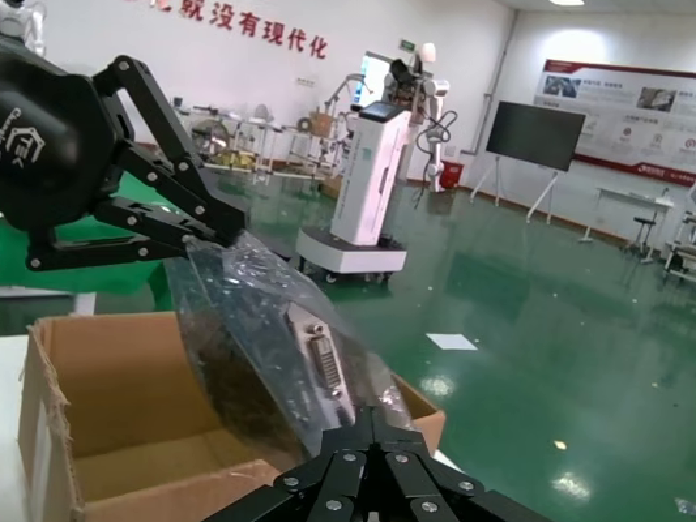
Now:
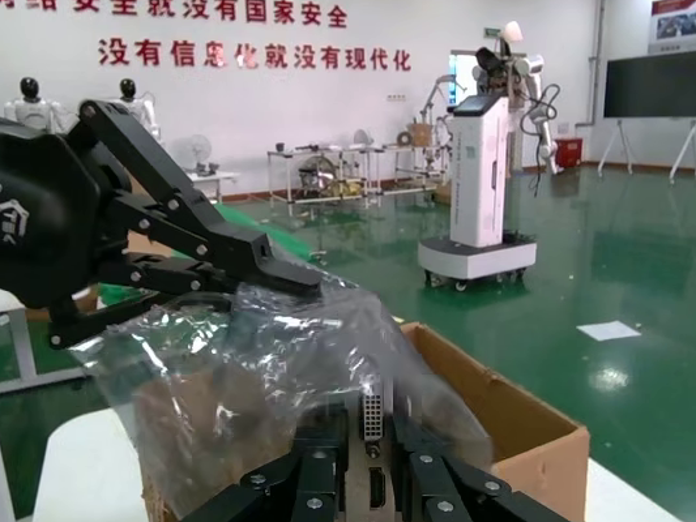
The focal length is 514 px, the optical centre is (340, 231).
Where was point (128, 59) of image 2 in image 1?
out of view
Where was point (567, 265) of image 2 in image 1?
[428, 277]
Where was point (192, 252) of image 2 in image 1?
[190, 210]
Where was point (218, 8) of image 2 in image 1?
out of view
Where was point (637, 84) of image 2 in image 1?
[519, 128]
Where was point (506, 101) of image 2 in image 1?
[408, 114]
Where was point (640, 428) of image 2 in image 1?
[460, 429]
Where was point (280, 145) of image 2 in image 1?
[177, 99]
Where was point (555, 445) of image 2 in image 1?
[419, 422]
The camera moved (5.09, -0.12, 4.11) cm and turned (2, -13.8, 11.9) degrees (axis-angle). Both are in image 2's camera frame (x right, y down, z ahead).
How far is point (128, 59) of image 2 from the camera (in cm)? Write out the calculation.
Same point in image 1: out of view, so can't triangulate
Estimated depth ≈ 550.1 cm
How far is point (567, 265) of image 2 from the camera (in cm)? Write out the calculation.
Same point in image 1: (428, 277)
Lens distortion: small
Without the rotation = (428, 277) rotated by (-2, 13.8, -11.9) degrees = (574, 265)
Disparity in x = 574 - 567 = 7 px, too small to triangulate
Estimated depth ≈ 373.1 cm
